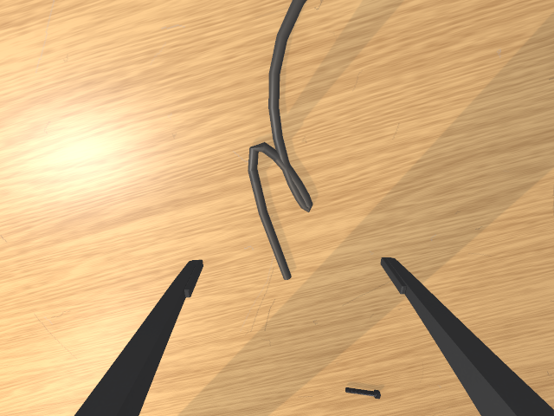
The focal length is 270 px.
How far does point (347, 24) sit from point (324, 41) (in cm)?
1.4

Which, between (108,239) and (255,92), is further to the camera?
(108,239)

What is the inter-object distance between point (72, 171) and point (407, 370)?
0.289 meters

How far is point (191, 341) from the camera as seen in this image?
0.208 meters

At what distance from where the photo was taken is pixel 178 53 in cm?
14.1

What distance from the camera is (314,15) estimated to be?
5.37 inches

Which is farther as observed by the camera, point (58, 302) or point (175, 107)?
point (58, 302)

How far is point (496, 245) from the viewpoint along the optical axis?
0.604ft

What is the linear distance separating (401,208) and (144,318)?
0.200 m

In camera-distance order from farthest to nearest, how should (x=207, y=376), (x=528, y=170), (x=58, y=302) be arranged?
(x=207, y=376), (x=58, y=302), (x=528, y=170)

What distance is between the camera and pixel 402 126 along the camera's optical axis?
0.512 feet

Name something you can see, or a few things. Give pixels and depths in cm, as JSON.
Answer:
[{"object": "bolt", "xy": [363, 392], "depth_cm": 22.5}]

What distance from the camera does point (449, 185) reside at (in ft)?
0.554

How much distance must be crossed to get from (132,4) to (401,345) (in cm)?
28.5

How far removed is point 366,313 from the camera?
0.661 feet

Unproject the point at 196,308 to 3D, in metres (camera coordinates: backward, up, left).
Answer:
(-0.197, -0.074, 0.059)

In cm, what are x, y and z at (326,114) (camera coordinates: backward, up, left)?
(-15.3, 5.4, -2.9)

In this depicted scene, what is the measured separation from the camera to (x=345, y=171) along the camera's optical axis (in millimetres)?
164
